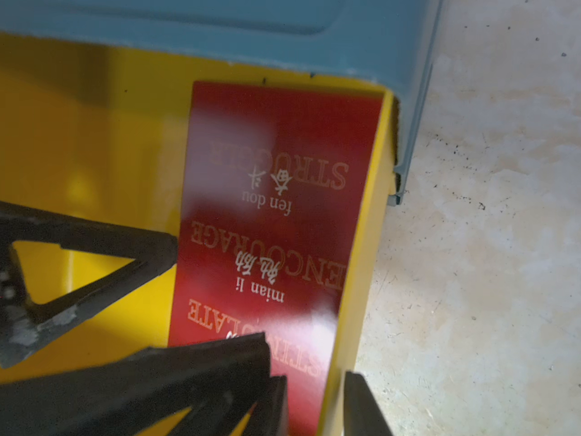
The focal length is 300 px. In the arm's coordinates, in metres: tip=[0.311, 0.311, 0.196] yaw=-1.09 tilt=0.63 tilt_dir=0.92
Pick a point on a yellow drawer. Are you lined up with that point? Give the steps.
Yellow drawer: pixel (53, 126)
Going straight down, the gripper lands at: (380, 288)
Offset right in the image: about -0.154 m
Offset up in the image: about 0.095 m
Image right, in the arm's axes = (cos(yaw), sin(yaw)) = (cos(-1.09), sin(-1.09)) = (0.462, -0.887)
Image up, in the arm's axes = (-sin(yaw), cos(yaw)) = (0.887, 0.462)
Move = offset right * image right + offset up * image up = -0.154 * (0.462, -0.887) + 0.095 * (0.887, 0.462) = (0.013, 0.180) m
Target = tip + move = (0.311, 0.311) + (0.013, 0.180) = (0.324, 0.491) m
Length of the move = sqrt(0.013^2 + 0.180^2) = 0.180 m
Lined up (within 0.02 m)? 0.180 >= 0.02, so no
